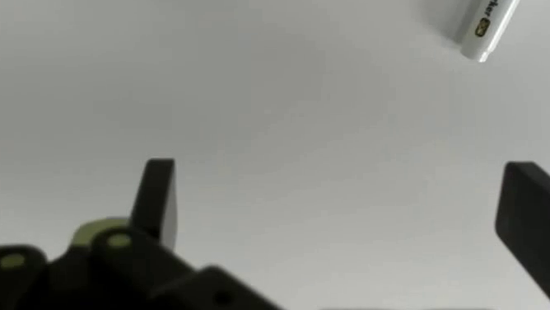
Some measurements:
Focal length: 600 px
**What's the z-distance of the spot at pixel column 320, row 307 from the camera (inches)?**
16.4 in.

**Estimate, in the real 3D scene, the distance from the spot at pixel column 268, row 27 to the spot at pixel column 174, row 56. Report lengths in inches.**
2.0 in.

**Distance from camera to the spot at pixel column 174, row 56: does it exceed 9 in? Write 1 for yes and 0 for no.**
1

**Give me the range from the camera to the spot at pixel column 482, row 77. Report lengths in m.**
0.318 m.

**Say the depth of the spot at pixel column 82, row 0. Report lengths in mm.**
289 mm.

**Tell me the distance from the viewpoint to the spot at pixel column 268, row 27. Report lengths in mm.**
300 mm.

